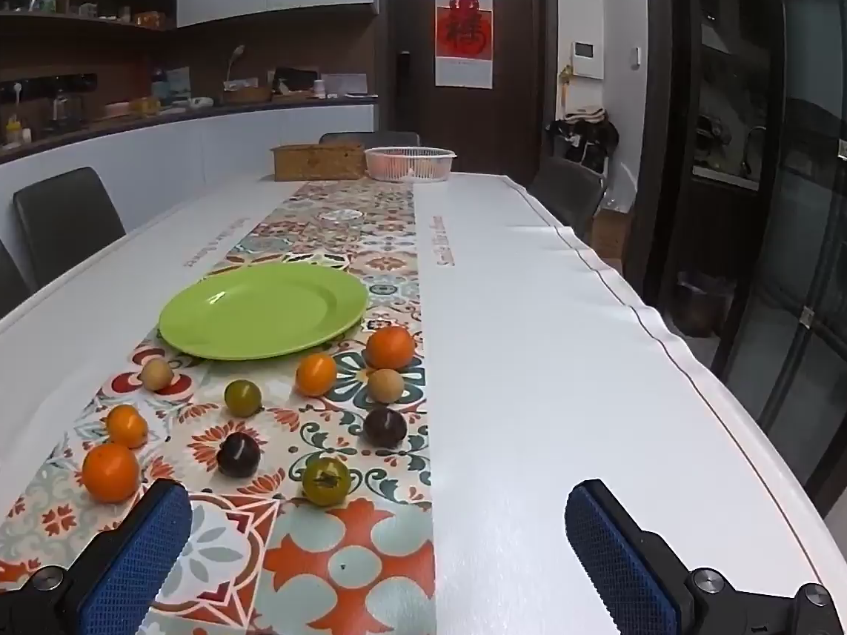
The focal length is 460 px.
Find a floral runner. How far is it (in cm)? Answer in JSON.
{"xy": [291, 630], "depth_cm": 18.9}
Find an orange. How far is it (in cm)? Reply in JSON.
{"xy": [110, 470], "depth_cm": 24.2}
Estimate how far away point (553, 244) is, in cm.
71.9
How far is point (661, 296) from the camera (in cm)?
197.7
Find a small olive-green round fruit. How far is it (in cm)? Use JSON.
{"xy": [242, 396], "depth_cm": 32.5}
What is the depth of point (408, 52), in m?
2.22
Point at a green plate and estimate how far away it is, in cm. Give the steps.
Position in the image: (275, 309)
Endpoints: (157, 325), (366, 297)
Size in pixels = √((366 − 157)² + (325 − 297)²) = 211 px
Actual size ≈ 21.8 cm
Distance from the camera = focal length × actual size ÷ size in pixels = 460 × 21.8 ÷ 211 = 47.5 cm
